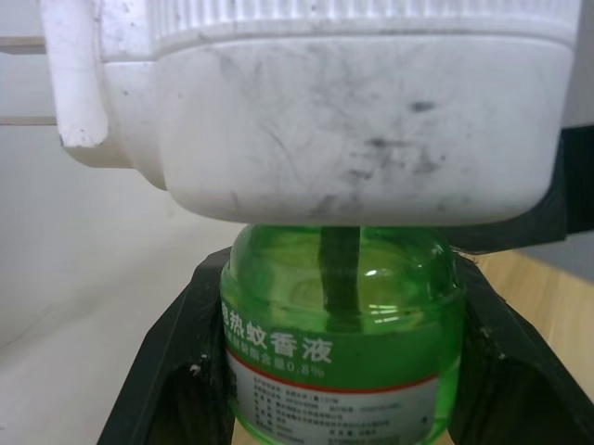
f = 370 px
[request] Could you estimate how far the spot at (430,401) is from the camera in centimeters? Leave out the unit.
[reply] 6.0
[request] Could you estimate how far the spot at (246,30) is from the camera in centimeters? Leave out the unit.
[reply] 4.4
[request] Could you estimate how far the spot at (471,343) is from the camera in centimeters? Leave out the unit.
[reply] 6.4
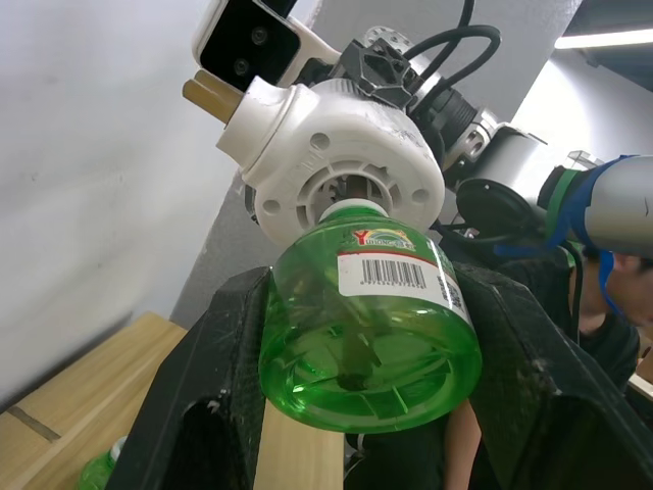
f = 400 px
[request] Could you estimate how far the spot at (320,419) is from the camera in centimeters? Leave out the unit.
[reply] 8.7
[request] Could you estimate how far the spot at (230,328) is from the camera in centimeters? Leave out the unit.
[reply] 7.1
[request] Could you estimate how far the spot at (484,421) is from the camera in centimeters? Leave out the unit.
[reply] 7.7
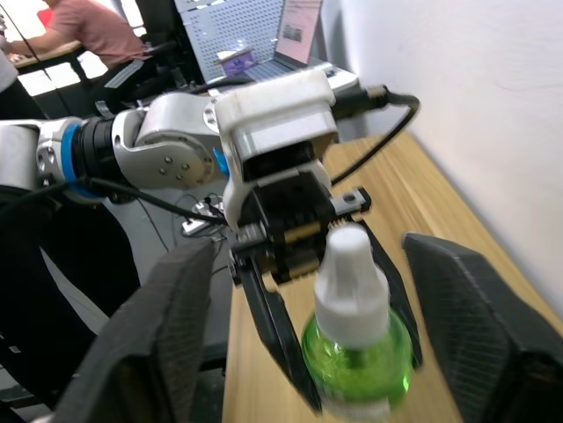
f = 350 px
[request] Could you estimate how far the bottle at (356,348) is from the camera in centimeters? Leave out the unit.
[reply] 11.9
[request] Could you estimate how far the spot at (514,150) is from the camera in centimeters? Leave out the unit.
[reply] 35.4
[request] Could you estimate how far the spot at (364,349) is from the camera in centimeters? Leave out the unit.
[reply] 12.0
